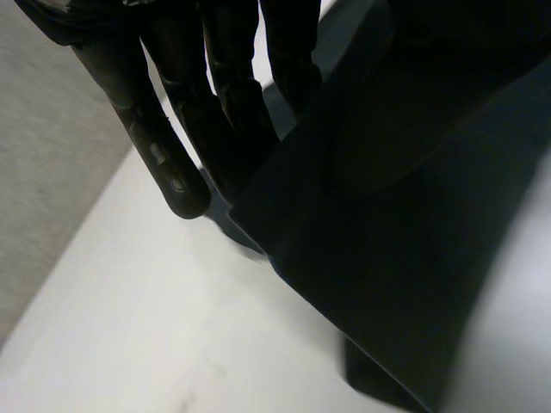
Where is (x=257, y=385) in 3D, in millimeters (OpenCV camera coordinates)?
(-14, 138, 263)

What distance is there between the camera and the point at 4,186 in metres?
0.64

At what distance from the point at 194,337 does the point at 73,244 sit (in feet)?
1.69

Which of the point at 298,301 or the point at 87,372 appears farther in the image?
the point at 87,372

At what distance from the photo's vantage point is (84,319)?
1.635 feet

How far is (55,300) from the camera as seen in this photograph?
615mm

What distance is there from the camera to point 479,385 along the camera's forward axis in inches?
6.81

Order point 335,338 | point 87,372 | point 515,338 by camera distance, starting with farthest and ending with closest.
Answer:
point 87,372, point 335,338, point 515,338

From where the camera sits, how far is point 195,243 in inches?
16.30

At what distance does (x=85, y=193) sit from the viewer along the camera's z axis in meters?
0.73

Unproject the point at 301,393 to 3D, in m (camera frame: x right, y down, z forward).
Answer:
(0.018, 0.131, 0.238)

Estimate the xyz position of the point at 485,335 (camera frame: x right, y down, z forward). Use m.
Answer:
(0.114, 0.069, 0.183)

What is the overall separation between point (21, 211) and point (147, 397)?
1.752 feet

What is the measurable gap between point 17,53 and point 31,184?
0.798 ft

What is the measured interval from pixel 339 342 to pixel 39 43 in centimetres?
75.8

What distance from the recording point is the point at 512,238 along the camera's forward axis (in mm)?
199

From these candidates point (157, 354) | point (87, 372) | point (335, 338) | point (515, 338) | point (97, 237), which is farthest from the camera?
point (97, 237)

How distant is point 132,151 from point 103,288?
371 millimetres

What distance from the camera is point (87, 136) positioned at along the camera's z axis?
2.351 ft

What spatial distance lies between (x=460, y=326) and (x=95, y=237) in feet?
2.08

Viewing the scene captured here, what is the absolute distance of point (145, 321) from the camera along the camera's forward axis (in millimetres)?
398

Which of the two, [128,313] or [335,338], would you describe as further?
[128,313]

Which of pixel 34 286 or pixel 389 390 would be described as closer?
pixel 389 390
